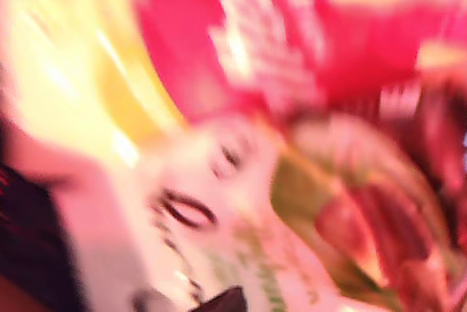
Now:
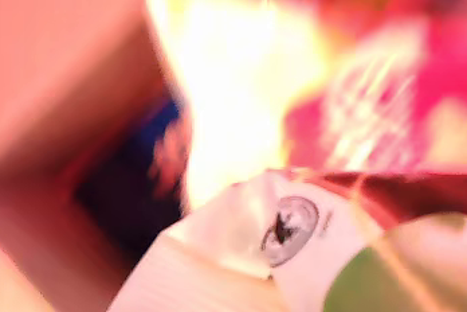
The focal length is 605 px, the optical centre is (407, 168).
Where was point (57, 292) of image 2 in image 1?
out of view
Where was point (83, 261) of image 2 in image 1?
out of view
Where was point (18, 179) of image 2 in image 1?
out of view
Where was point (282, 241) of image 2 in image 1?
moved
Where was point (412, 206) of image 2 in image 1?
moved
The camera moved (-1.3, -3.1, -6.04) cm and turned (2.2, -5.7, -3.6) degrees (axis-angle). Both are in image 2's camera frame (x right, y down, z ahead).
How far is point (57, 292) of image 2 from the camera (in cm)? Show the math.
Match in image 1: out of view, so can't triangulate
Depth ~ 20.3 cm
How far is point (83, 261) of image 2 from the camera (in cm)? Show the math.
Match in image 1: out of view, so can't triangulate
Depth ~ 23.0 cm
